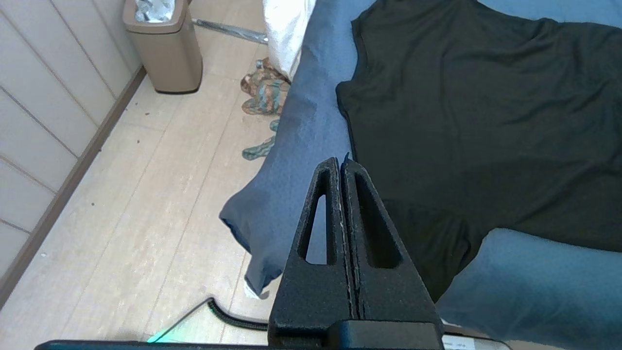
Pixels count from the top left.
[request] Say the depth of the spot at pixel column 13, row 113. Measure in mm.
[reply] 631 mm
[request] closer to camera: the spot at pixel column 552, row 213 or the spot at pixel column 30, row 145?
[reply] the spot at pixel column 552, row 213
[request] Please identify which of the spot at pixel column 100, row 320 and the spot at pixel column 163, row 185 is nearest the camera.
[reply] the spot at pixel column 100, row 320
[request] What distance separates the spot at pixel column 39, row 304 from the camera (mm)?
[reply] 770 mm
